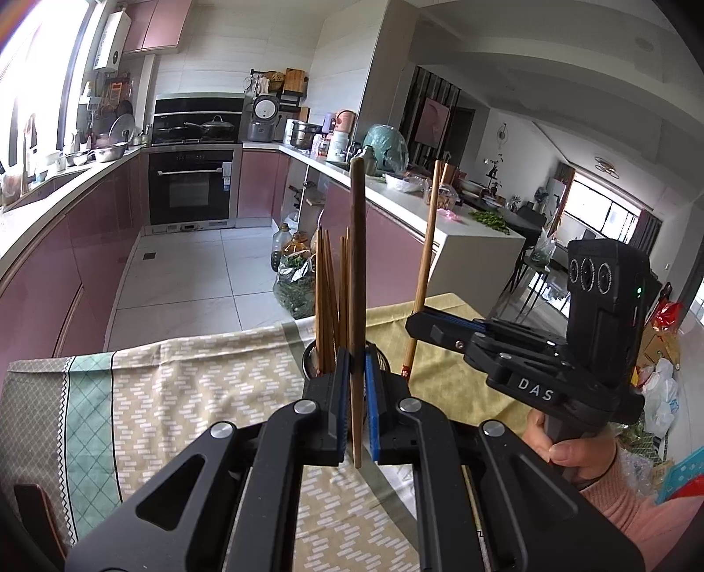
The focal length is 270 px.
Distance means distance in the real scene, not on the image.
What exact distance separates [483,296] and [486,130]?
4108mm

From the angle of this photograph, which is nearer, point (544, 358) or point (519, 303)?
point (544, 358)

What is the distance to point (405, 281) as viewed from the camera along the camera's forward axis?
96.5 centimetres

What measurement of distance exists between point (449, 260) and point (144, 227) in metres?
2.41

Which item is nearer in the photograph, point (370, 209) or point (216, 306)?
point (370, 209)

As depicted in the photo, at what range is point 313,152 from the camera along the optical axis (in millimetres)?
1887

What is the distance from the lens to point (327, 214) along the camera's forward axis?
1.46 meters

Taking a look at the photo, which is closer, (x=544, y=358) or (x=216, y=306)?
(x=544, y=358)

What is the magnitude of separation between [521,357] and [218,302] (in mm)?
1635

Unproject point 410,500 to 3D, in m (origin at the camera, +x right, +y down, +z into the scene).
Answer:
(0.061, 0.240, 0.226)

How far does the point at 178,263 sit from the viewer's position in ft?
5.51

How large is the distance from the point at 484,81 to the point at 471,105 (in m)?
0.94

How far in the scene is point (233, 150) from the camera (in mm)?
1906

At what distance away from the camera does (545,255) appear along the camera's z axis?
202.7 centimetres

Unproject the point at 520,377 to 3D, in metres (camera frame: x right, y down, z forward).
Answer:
(0.087, 0.049, 0.117)

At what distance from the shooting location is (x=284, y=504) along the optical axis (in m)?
0.04

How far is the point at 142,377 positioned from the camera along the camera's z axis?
26.1 centimetres

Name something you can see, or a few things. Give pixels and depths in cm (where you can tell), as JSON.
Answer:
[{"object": "dark brown chopstick", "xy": [357, 273], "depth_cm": 10.5}, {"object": "patterned cloth", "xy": [198, 387], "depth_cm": 28.6}, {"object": "black mesh holder", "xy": [310, 359]}]
